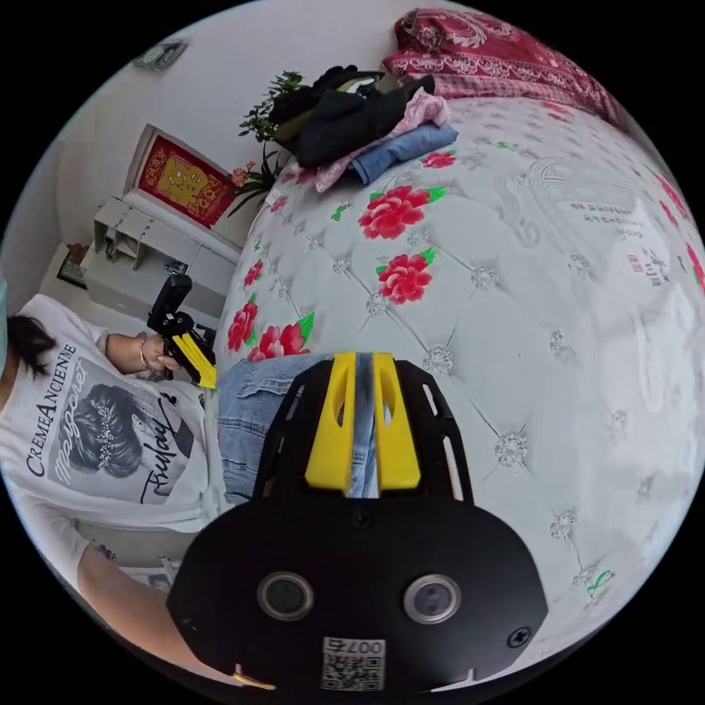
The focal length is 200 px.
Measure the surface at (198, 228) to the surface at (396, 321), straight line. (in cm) 229.1 centimeters.
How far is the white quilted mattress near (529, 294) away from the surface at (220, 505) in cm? 60.5 centimeters.
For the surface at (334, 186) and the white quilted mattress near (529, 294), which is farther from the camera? The surface at (334, 186).
